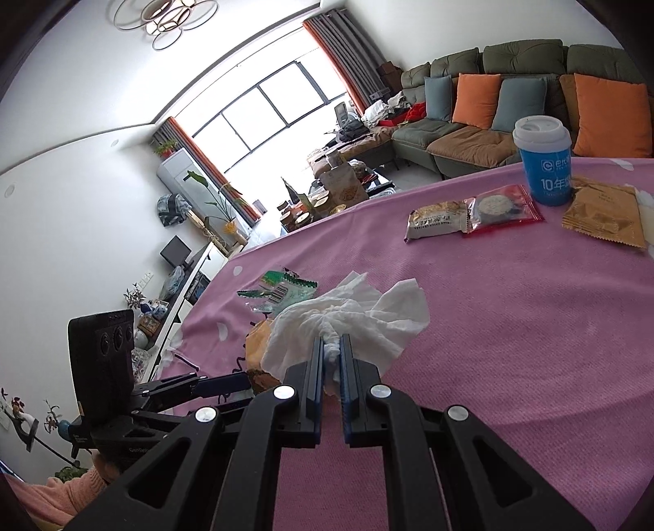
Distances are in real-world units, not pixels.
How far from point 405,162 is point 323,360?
243.2cm

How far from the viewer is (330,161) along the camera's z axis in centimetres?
163.8

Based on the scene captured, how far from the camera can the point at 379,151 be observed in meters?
2.01

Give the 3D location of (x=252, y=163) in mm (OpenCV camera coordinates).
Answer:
(-1474, -2291, 4282)

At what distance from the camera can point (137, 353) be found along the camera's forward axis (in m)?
1.46

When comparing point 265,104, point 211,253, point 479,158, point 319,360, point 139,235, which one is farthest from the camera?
point 265,104

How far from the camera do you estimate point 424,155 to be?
4.783 ft

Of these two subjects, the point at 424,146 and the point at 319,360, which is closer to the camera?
the point at 319,360

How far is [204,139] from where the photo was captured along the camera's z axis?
3727 mm

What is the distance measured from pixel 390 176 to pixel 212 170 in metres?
2.50

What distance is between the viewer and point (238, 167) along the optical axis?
4274 millimetres

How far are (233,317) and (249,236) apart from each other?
3.27 metres

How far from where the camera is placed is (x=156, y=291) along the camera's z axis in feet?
6.79

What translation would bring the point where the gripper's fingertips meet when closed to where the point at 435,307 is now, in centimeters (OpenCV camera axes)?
(7.3, -1.9, 3.5)

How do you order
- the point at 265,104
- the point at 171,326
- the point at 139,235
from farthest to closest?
the point at 265,104
the point at 139,235
the point at 171,326

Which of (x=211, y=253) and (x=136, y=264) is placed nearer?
(x=136, y=264)

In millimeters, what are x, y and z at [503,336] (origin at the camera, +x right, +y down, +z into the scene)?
(103, 31, 121)

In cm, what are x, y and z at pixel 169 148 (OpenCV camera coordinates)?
(-217.3, -183.6, 254.2)

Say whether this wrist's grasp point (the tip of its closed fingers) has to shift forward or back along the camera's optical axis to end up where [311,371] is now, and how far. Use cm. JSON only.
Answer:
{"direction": "back", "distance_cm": 4.0}

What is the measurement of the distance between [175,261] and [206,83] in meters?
2.49

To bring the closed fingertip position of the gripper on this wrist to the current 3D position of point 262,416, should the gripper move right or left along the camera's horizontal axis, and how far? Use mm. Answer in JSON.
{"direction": "left", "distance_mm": 21}

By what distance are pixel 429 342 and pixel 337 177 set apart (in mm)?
1002

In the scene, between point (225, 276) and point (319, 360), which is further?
point (225, 276)

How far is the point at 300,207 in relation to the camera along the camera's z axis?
4.301 feet

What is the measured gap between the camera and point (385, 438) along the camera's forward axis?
6.4cm

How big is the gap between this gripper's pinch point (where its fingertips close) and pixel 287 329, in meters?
0.03

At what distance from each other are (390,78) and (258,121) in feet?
8.79
